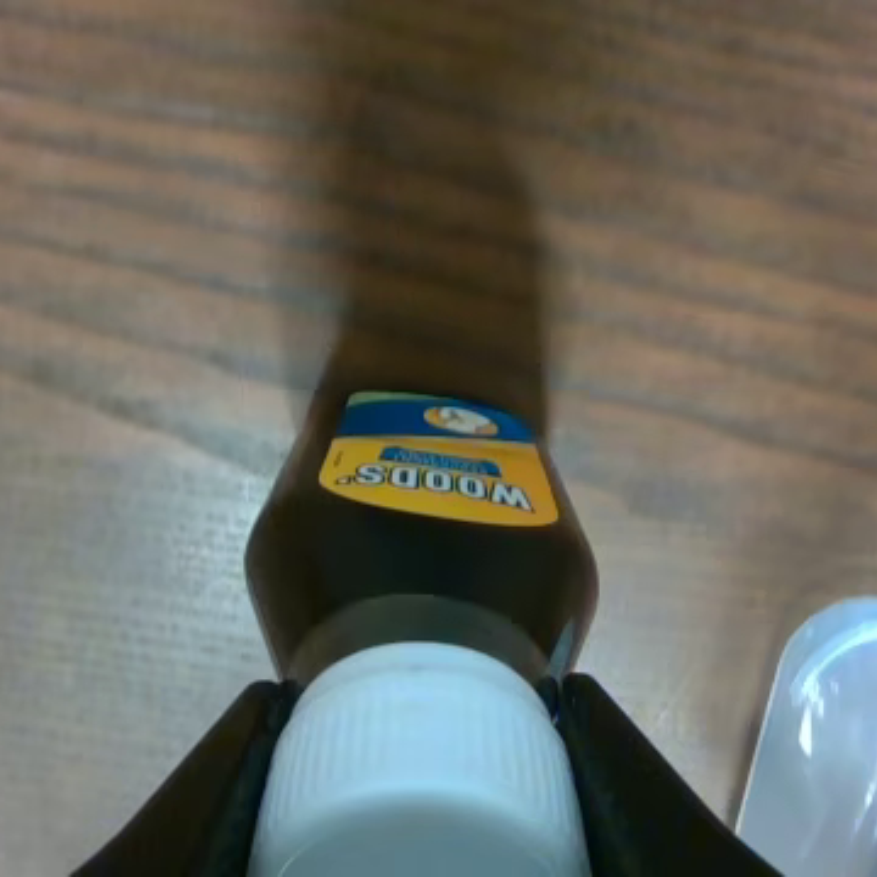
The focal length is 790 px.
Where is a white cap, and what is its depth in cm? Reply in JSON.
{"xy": [420, 788], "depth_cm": 6.7}
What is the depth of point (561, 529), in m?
0.12
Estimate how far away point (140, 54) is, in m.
0.15
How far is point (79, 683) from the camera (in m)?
0.19
